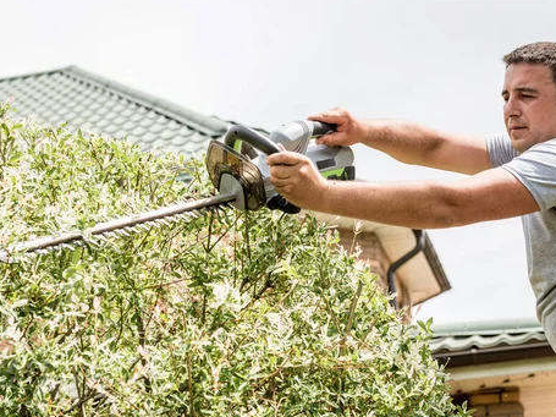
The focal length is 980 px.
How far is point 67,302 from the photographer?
2.93 meters

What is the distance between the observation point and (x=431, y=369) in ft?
11.7

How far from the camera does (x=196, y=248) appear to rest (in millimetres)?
3686

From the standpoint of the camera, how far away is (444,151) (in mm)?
4096

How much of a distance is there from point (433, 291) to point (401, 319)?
32.1ft

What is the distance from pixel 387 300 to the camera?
3861 mm

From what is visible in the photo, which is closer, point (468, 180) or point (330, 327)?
point (468, 180)

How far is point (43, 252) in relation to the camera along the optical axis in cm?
298

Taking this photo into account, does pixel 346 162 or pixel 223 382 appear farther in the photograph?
pixel 346 162

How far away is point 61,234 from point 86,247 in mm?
182

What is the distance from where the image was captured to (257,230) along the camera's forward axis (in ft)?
12.2

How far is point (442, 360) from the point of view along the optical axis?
7.44 m

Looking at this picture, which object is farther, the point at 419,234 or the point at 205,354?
the point at 419,234

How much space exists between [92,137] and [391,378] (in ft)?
5.02

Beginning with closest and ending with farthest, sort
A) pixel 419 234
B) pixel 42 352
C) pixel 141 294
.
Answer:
pixel 42 352 < pixel 141 294 < pixel 419 234

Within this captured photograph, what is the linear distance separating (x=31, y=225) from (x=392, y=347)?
1.35m

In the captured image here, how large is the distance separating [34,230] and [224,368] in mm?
754

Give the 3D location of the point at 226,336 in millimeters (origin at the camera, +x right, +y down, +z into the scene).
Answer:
(-163, 407, 3105)

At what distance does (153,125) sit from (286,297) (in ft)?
23.6

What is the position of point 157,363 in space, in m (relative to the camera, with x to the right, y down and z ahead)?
(-0.38, 0.48, 3.05)

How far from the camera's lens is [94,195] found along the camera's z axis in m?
3.53

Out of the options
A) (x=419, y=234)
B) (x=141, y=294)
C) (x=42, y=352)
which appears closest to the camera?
(x=42, y=352)

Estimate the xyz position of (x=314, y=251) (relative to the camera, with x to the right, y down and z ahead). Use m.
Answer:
(0.14, 0.16, 3.73)
